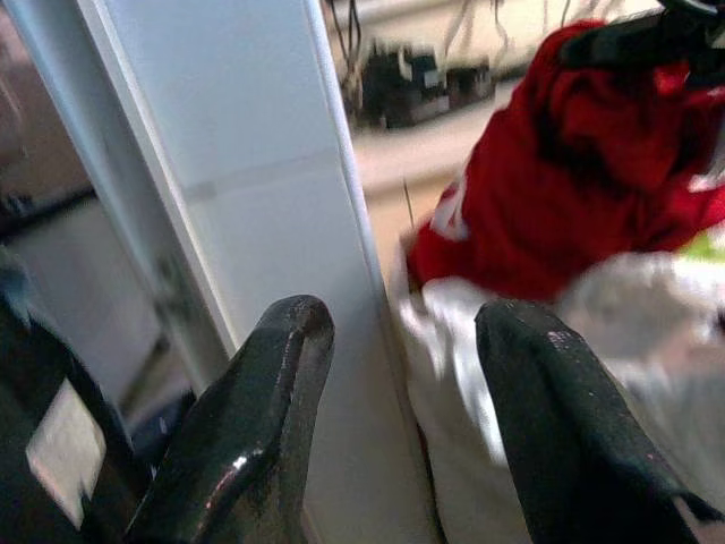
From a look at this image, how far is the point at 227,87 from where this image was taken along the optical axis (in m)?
0.301

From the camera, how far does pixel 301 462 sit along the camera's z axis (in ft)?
0.244

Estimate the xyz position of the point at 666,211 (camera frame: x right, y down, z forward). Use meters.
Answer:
(0.214, -0.043, 0.326)

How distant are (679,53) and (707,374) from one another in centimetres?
17.8

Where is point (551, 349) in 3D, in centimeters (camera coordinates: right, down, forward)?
(2.9, 1.2, 7.2)

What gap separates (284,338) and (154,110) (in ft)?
0.924

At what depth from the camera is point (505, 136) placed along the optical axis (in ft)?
1.152

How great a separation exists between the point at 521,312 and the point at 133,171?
0.296 m

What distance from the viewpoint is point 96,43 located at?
273 mm

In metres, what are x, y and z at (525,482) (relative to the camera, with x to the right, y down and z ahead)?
(0.027, 0.035, 0.077)

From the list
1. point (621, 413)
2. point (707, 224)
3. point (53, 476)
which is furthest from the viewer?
point (707, 224)

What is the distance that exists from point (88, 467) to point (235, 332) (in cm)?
14.2

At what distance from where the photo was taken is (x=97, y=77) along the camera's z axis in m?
0.282

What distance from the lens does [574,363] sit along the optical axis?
2.72 inches

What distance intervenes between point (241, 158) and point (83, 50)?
4.32 inches

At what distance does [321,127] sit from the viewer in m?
0.322

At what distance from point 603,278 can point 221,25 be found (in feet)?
0.986

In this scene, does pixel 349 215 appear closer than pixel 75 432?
No

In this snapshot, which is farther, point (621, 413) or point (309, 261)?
point (309, 261)

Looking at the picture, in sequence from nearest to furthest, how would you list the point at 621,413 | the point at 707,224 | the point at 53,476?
1. the point at 621,413
2. the point at 53,476
3. the point at 707,224

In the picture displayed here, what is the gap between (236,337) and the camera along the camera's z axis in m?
0.376

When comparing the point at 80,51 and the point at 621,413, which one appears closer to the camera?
the point at 621,413

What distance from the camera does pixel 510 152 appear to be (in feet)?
1.141
